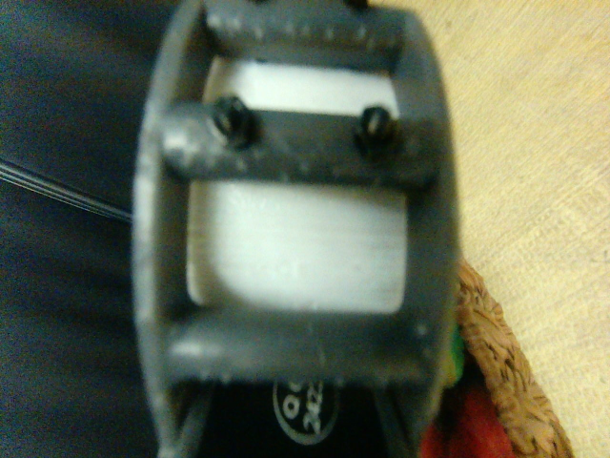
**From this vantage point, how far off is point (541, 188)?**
6 in

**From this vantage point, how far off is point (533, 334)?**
6 in

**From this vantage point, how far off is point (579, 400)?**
5 in

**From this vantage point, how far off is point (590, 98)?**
6 in

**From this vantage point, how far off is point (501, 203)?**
7 in

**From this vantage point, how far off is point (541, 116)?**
7 in

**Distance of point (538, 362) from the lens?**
6 in

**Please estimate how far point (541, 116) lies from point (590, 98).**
1 in

